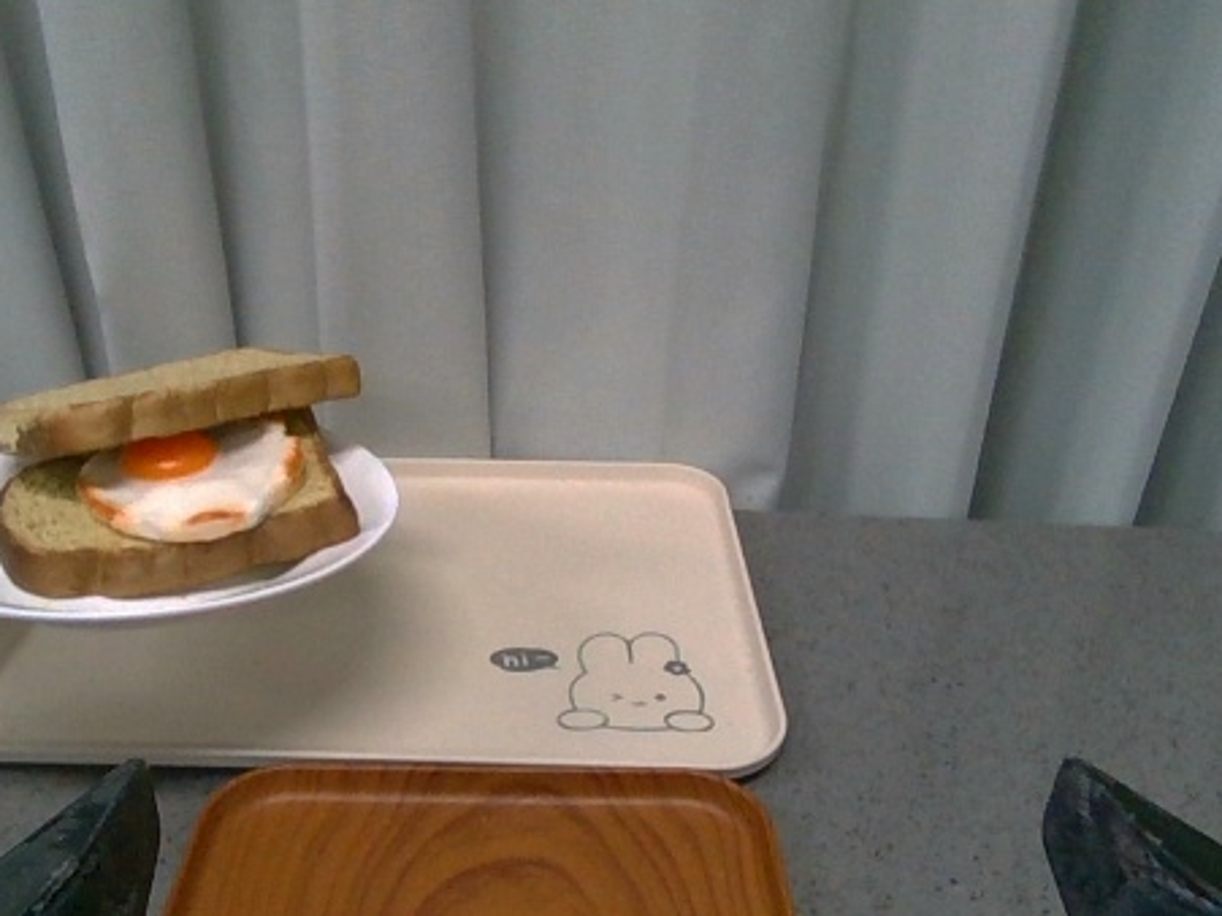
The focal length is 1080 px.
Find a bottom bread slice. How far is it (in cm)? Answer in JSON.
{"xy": [60, 551], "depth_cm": 38.3}
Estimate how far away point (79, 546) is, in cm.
38.7
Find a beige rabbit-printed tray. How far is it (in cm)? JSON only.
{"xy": [548, 613], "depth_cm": 54.8}
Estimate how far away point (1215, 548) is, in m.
0.605
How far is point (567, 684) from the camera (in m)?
0.502
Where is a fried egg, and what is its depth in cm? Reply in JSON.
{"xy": [209, 483], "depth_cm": 41.3}
